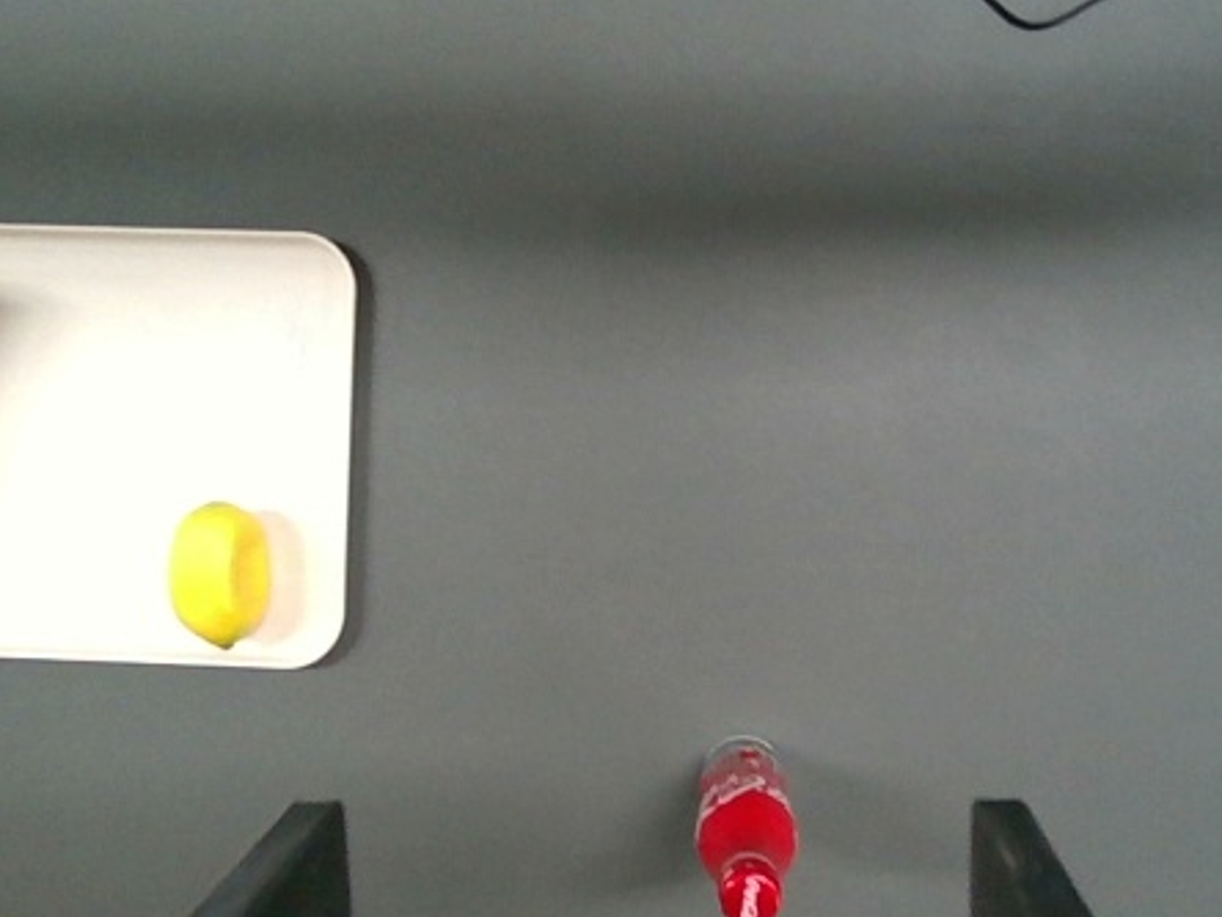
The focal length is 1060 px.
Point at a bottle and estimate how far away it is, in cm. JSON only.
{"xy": [747, 838], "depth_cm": 50.3}
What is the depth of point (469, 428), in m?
0.656
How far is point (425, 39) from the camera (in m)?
0.660
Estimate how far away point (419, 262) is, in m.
0.658
